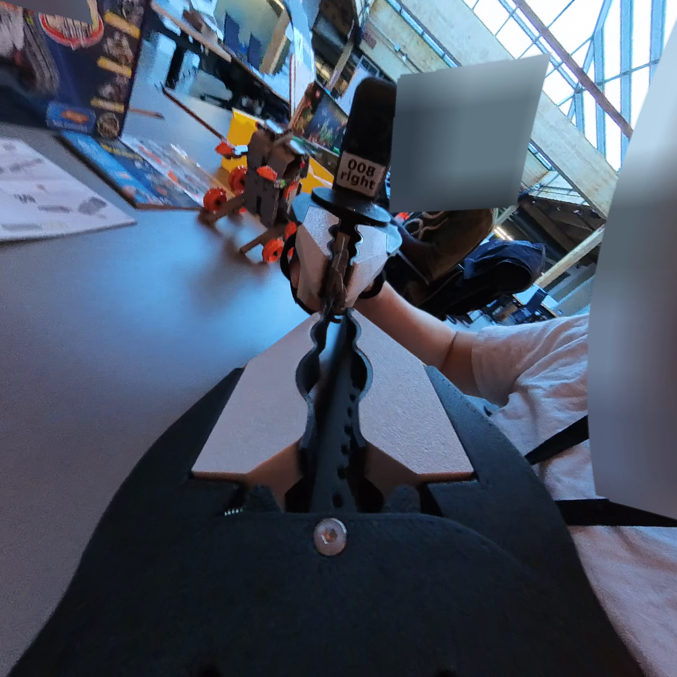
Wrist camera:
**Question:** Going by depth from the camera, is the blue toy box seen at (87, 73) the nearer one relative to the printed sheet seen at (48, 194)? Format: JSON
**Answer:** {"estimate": false}

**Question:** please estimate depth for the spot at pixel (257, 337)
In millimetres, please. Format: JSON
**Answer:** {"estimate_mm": 303}

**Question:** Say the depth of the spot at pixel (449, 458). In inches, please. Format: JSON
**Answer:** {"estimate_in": 2.6}

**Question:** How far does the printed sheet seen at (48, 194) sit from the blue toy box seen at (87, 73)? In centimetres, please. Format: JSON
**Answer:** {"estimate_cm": 17.7}

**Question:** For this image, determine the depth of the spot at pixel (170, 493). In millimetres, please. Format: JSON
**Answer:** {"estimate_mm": 61}

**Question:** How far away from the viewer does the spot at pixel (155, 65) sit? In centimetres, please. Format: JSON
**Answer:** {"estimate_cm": 343.9}

